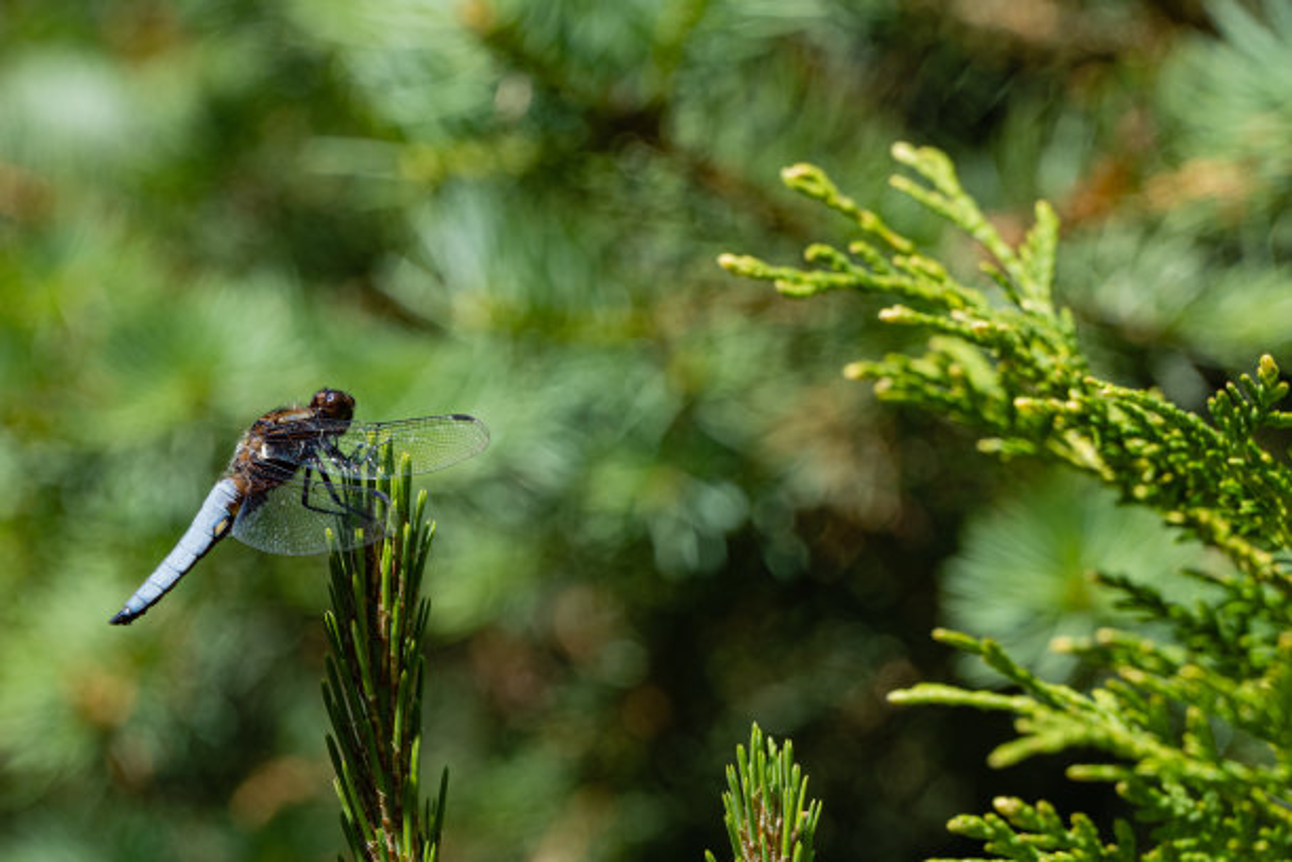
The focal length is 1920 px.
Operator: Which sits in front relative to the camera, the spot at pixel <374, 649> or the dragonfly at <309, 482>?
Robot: the spot at pixel <374, 649>
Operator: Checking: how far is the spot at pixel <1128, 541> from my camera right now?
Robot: about 29.6 centimeters
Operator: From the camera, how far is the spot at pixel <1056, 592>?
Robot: about 29.4 centimeters
